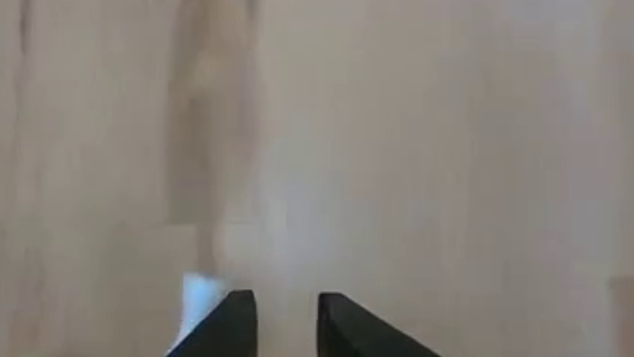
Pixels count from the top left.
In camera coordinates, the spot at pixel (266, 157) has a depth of 145 millimetres.
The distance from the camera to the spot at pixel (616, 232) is 164 millimetres.
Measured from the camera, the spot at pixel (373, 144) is 153 millimetres away.
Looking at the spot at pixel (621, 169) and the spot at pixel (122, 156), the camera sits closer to the spot at pixel (122, 156).
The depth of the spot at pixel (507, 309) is 154 millimetres.
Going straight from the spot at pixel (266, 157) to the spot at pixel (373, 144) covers 27 millimetres.
